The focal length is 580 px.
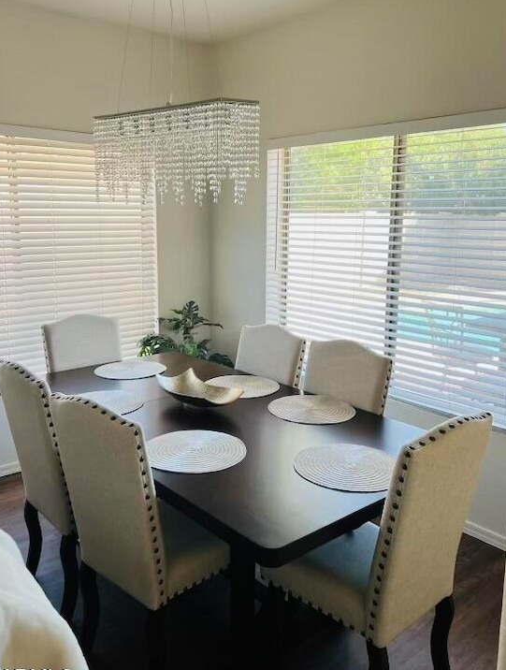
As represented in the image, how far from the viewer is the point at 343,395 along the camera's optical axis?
2778mm

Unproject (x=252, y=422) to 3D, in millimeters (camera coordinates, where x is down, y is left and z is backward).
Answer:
(359, 4, -2417)

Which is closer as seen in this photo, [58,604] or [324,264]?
[58,604]

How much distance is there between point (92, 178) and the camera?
149 inches

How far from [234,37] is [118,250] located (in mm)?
1679

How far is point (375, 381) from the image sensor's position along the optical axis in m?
2.66

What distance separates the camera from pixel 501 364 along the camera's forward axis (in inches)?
112

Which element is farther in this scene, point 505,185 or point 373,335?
point 373,335

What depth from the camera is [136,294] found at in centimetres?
417

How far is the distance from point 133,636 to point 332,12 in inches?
131

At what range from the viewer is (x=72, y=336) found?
3289mm

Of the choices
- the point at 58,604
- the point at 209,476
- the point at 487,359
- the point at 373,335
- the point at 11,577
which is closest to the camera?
the point at 11,577

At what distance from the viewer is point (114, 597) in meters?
2.44

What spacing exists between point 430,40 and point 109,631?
304 cm

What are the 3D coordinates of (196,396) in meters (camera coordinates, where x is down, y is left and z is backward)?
(0.27, 0.25, -2.60)

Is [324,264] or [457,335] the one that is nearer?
[457,335]

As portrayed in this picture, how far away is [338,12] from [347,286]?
158 centimetres

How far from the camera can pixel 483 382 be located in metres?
2.95

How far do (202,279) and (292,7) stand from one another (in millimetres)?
1969

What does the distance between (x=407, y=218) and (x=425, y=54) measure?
823 millimetres

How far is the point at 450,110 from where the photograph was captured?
287 cm

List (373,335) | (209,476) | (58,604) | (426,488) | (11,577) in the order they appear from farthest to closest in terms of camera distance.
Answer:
1. (373,335)
2. (58,604)
3. (209,476)
4. (426,488)
5. (11,577)

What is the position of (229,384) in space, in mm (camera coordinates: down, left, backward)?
(241, 116, -2891)
